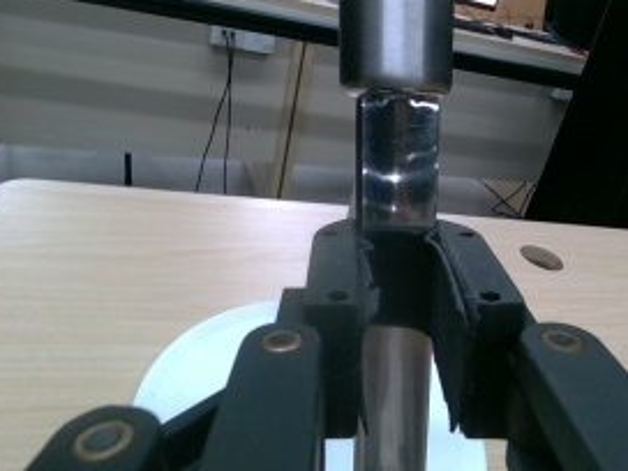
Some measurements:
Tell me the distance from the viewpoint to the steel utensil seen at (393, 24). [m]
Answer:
0.092m
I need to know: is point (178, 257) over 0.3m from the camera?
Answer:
yep
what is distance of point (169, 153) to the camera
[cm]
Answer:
150.3cm
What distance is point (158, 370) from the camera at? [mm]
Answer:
309mm
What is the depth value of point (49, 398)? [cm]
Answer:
29.7cm
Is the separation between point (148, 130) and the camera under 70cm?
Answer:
nope
